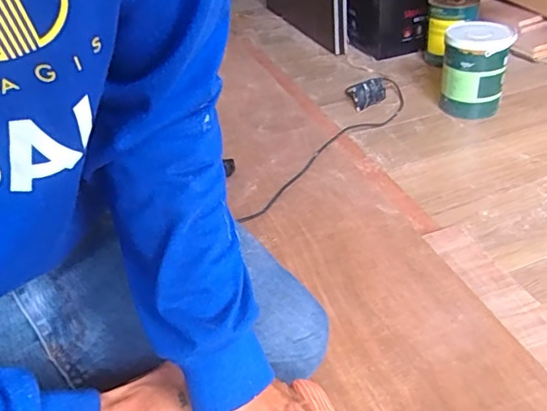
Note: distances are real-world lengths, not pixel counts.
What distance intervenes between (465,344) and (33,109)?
2.104ft

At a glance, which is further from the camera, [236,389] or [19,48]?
[236,389]

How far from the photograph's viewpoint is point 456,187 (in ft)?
3.694

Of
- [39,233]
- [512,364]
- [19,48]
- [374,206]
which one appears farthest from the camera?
[374,206]

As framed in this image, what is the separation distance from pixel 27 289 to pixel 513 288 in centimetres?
70.4

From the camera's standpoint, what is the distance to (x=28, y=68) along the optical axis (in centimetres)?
25.3

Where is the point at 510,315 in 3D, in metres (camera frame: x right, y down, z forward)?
(0.371, 0.171, 0.767)

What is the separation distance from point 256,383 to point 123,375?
19.6 centimetres

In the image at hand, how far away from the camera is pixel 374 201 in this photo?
1024 mm

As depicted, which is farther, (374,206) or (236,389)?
(374,206)

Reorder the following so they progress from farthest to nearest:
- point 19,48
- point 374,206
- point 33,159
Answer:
point 374,206
point 33,159
point 19,48

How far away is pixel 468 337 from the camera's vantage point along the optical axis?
0.717 meters

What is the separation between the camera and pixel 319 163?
1.170 meters

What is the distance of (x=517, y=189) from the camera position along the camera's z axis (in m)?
1.102

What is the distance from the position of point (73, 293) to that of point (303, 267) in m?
0.463

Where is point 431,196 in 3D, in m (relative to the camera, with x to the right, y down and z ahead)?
(0.357, -0.020, 1.116)

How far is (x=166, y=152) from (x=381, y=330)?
0.503 m

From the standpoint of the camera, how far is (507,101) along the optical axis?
4.922 feet

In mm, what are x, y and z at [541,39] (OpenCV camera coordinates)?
(953, -586, 1726)

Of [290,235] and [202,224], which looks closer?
[202,224]

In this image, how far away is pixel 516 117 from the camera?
138.9 cm

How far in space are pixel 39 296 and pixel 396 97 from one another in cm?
126.4

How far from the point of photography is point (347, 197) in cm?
104.3
